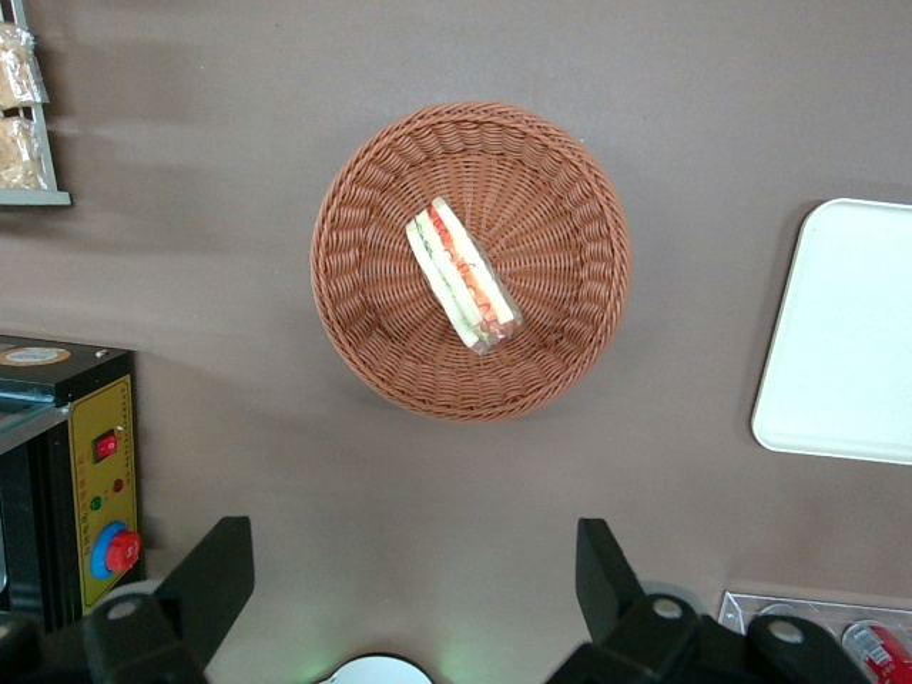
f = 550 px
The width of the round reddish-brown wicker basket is 11.5 inches.
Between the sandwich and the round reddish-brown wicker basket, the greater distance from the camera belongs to the round reddish-brown wicker basket.
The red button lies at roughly 22.2 inches from the camera.
